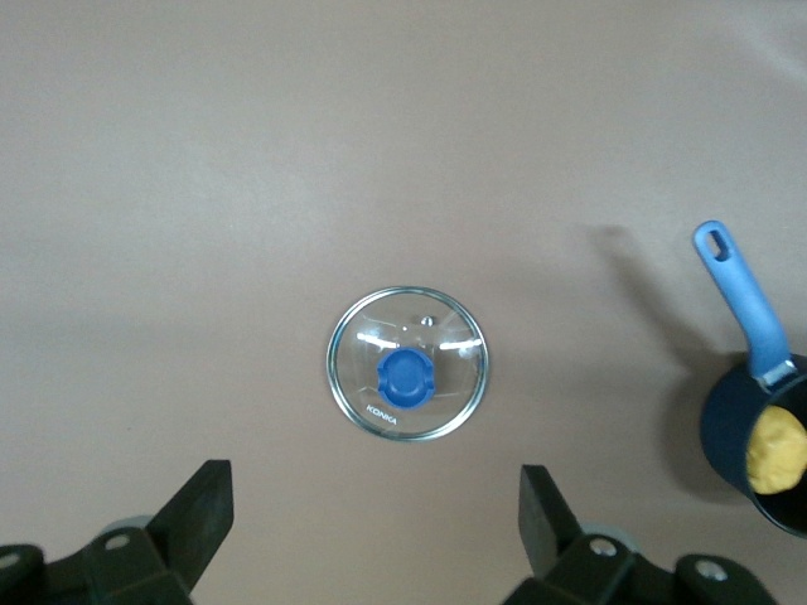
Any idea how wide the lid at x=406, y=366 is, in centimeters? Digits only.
17.4
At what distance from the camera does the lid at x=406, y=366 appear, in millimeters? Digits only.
475
